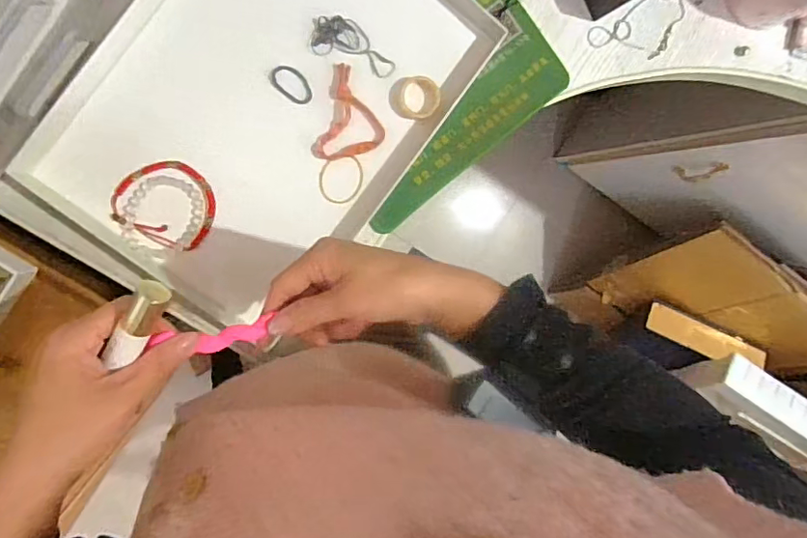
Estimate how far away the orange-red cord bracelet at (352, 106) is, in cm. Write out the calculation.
Endpoints: (341, 63), (341, 159)
Real size: about 8.5 cm
Size in pixels = 159 - 63 = 96 px
Focal length: about 550 px
Distance from the camera = focal length * real size / size in pixels = 550 * 8.5 / 96 = 48.7 cm
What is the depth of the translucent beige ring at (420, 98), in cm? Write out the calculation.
Endpoints: (393, 98), (441, 98)
Real size: about 4.2 cm
Size in pixels = 441 - 393 = 48 px
Distance from the camera = focal length * real size / size in pixels = 550 * 4.2 / 48 = 48.1 cm
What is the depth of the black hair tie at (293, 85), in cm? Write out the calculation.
Endpoints: (271, 69), (310, 101)
Real size: about 4.4 cm
Size in pixels = sqrt((310 - 271)^2 + (101 - 69)^2) = 50 px
Distance from the camera = focal length * real size / size in pixels = 550 * 4.4 / 50 = 48.4 cm
